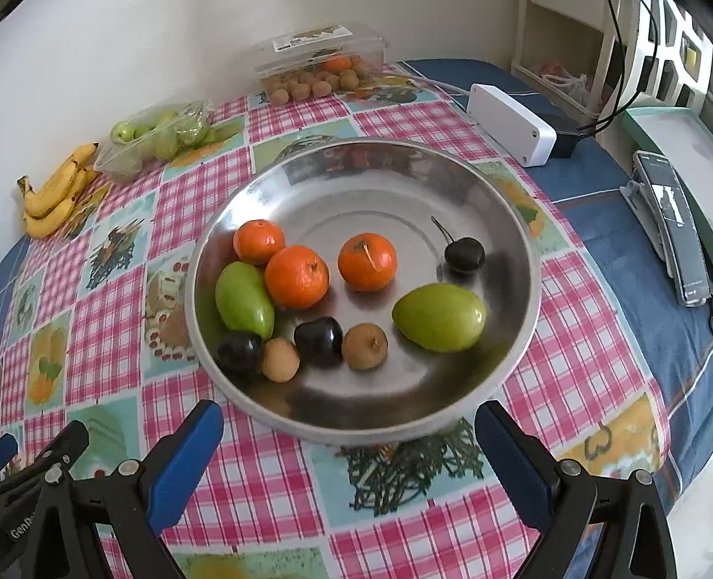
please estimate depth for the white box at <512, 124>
Somewhere near 24.4 cm.
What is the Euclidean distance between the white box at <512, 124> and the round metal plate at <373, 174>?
Around 15.7 cm.
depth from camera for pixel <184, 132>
Close to 30.3 cm.
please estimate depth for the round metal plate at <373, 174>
Roughly 24.6 cm.
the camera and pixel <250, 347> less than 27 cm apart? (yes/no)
Yes
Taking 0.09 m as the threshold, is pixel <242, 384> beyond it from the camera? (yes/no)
Yes
